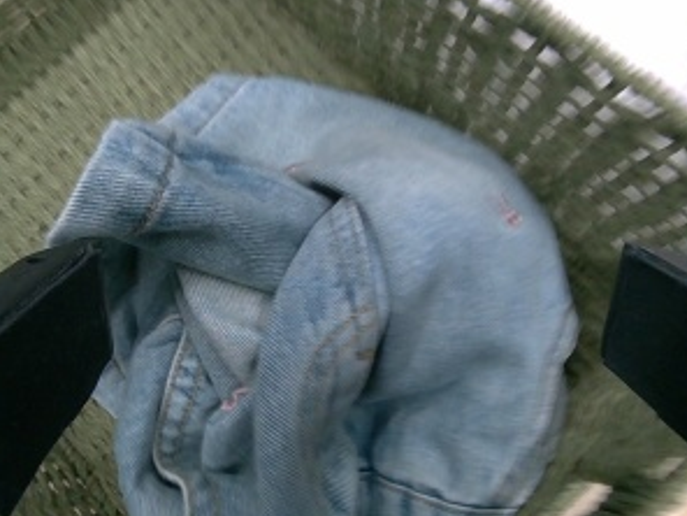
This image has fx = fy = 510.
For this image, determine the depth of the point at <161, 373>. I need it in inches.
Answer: It's about 7 in away.
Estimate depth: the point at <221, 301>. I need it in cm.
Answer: The point at <221, 301> sits about 18 cm away.
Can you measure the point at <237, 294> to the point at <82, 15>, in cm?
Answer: That's roughly 22 cm.
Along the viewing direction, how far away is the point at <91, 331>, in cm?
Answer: The point at <91, 331> sits about 8 cm away.
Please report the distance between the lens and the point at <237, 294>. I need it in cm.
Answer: Its depth is about 18 cm.
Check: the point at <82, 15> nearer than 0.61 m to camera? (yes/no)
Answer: Yes.
